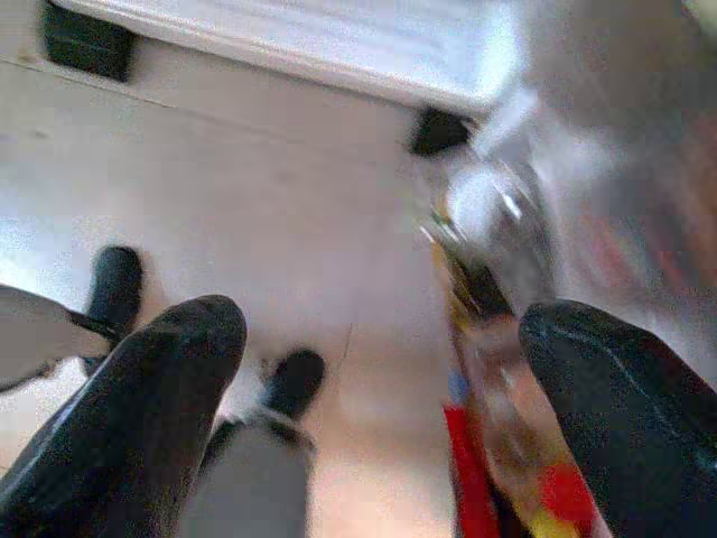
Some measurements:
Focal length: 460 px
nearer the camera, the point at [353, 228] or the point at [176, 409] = the point at [176, 409]
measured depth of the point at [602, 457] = 8 cm
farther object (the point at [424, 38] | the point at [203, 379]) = the point at [424, 38]
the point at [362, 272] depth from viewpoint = 64 cm
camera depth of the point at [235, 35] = 60 cm
